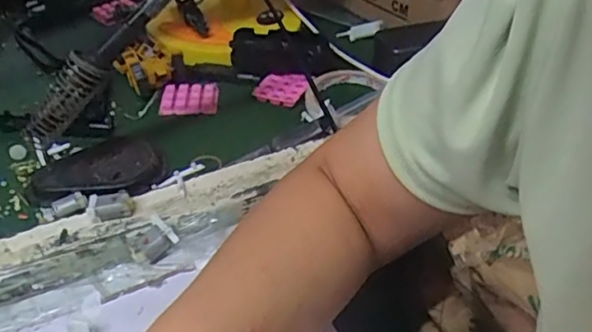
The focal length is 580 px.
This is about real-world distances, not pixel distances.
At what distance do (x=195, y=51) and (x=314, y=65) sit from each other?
136 millimetres

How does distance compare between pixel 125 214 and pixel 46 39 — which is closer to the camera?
pixel 125 214

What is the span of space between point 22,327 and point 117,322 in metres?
0.066

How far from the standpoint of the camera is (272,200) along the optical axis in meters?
0.361

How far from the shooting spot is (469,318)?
3.297 ft

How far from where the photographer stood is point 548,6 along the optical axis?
243mm

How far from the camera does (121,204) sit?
46.5 centimetres

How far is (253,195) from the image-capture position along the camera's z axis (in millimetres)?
494

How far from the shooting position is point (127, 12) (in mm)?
765

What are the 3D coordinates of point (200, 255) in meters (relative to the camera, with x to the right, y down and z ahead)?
(-0.075, 0.070, 0.454)

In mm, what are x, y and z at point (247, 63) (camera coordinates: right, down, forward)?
(-55, -115, 650)

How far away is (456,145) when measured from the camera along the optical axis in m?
0.288

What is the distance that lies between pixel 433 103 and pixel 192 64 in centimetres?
40.9

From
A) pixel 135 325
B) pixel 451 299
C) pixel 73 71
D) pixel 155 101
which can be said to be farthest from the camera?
pixel 451 299

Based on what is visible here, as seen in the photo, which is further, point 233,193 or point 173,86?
point 173,86

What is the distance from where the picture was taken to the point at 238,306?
283 millimetres

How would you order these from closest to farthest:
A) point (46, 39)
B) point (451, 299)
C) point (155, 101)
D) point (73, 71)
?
point (73, 71) < point (155, 101) < point (46, 39) < point (451, 299)

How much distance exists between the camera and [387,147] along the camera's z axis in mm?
334

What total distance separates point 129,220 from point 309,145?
0.179 metres

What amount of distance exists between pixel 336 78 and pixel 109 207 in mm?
295

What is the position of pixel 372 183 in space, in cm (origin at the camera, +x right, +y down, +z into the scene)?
(4.5, 1.1, 34.7)

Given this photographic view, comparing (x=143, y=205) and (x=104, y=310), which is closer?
(x=104, y=310)

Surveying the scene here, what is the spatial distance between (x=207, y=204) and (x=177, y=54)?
221 mm
